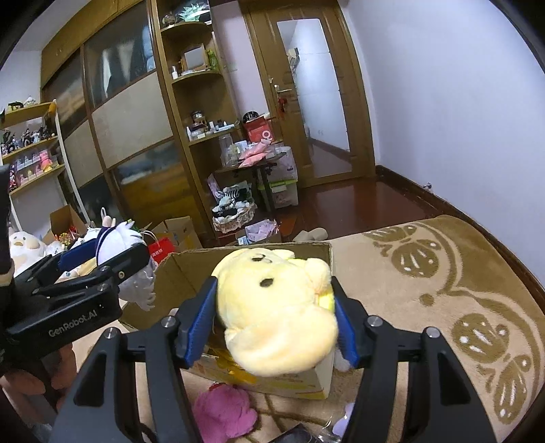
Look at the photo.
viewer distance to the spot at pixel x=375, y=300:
25.9 cm.
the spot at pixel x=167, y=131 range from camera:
111.8 cm.
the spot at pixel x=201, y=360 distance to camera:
15.3 cm.
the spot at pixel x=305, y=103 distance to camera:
166.1 cm.
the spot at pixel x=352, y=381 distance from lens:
17.3 cm.
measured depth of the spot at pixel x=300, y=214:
156.4 cm.
